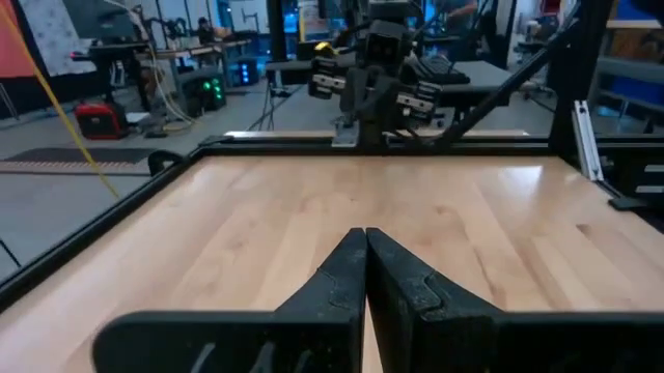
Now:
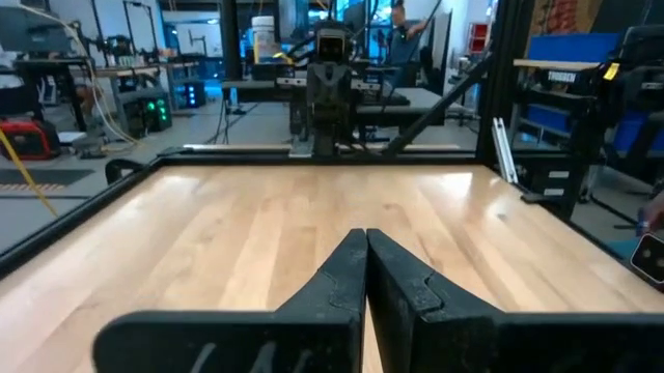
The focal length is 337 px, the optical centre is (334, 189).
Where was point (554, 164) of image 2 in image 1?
[651, 155]
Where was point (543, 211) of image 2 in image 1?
[639, 223]
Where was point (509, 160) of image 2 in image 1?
[593, 152]
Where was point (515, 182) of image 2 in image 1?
[600, 181]
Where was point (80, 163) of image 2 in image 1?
[145, 142]
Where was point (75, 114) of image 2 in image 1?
[140, 96]
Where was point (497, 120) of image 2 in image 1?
[579, 103]
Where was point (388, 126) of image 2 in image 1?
[444, 107]
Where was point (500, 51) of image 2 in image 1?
[590, 18]
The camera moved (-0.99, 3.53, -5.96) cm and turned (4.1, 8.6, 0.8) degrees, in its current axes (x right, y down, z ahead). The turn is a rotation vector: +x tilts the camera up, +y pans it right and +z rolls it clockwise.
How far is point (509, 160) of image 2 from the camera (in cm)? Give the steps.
In image 1: (593, 152)
Lens distortion: small
Without the rotation = (593, 152) rotated by (-4.1, -8.6, -0.8) degrees = (519, 176)
Parallax in y = 176 - 160 = 16 px
Pixels from centre = 176 - 189 = -13 px
Depth = (focal length * move down - pixels from centre * move ahead) / parallax = (337 * 3.53 - (-13) * (-5.96)) / 16 = (1189.61 - 77.48) / 16 = 1112.13 / 16 = 69.5 cm
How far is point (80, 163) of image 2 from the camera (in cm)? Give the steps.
In image 1: (145, 142)
Lens distortion: small
Without the rotation = (145, 142) rotated by (-4.1, -8.6, -0.8) degrees = (73, 166)
Parallax in x = 73 - 80 = -7 px, too small to triangulate
Depth: about 348.8 cm
